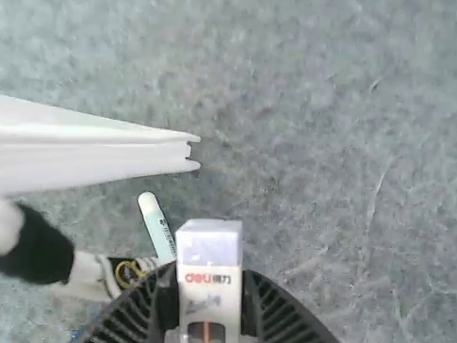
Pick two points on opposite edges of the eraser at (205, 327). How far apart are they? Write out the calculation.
True span ≈ 1.7 cm
Edges: (179, 327), (241, 327)
Span in the image = 241 - 179 = 62 px
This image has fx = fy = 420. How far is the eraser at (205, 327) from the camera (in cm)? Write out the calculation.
Depth = focal length * true span / span in the image = 420 * 1.7 / 62 = 11.5 cm
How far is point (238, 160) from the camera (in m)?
0.28
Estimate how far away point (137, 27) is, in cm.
31.3
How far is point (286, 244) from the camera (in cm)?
26.6
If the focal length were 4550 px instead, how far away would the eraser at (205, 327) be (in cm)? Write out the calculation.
Depth = focal length * true span / span in the image = 4550 * 1.7 / 62 = 124.8 cm
